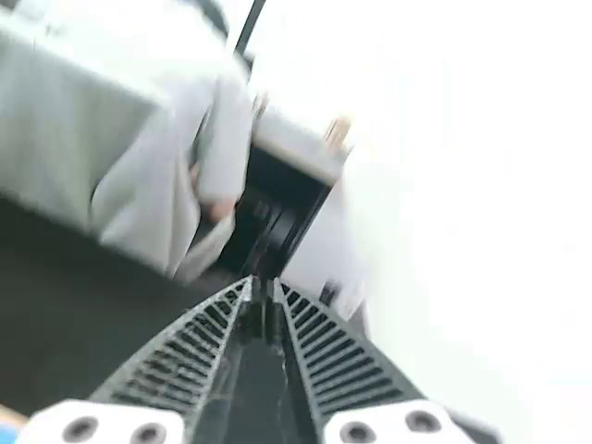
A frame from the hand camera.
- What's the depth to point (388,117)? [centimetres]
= 163.5
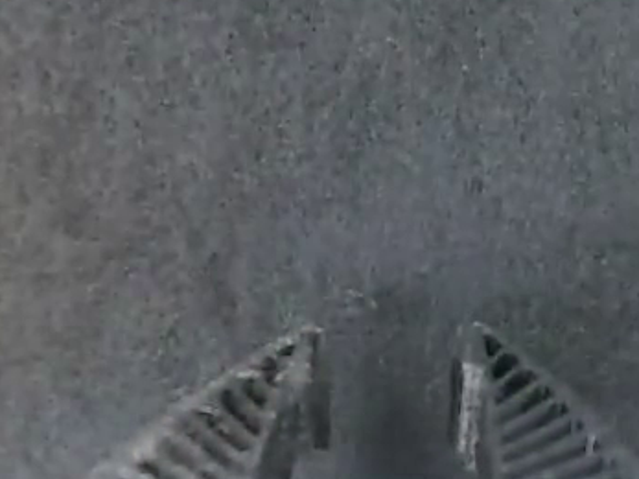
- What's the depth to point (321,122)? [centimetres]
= 14.5
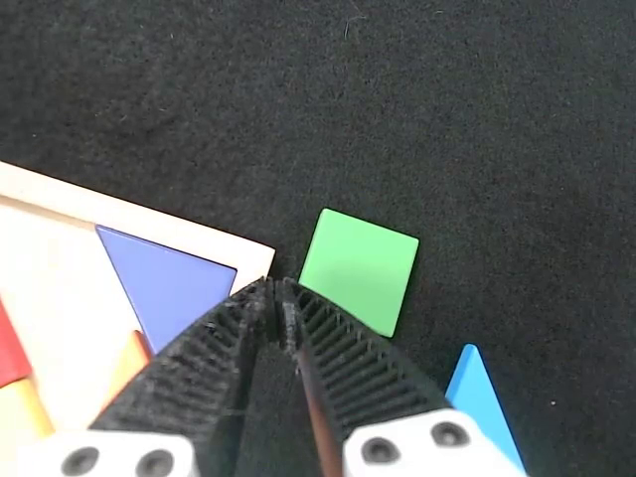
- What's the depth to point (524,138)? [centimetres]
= 17.6
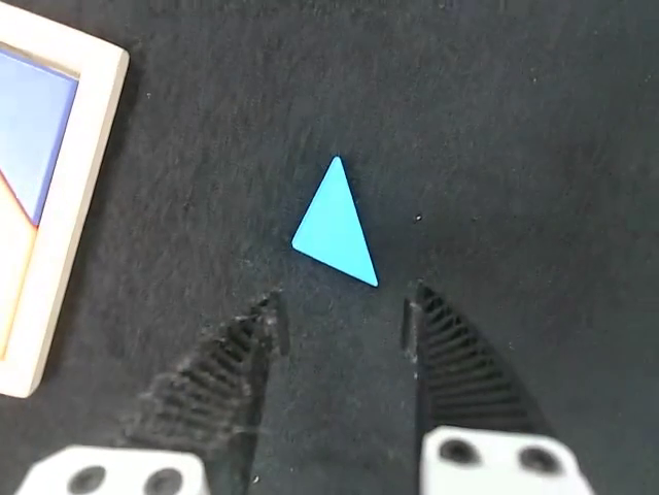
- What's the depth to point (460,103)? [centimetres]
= 16.7
